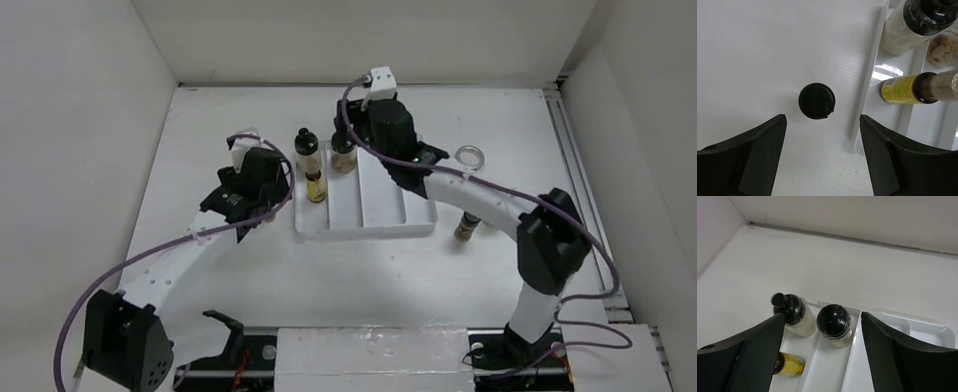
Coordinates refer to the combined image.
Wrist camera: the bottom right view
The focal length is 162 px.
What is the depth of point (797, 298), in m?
0.298
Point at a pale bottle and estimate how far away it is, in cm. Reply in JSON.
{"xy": [795, 315], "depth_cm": 28.5}
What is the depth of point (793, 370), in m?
0.293
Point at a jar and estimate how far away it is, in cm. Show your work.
Location: (834, 322)
Endpoints: (818, 329), (851, 323)
Apparent size = sqrt((851 - 818)^2 + (329 - 323)^2) = 34 px
Physical size ≈ 5.6 cm
Distance = focal length * physical size / apparent size = 162 * 5.6 / 34 = 26.7 cm
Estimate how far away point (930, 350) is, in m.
0.061
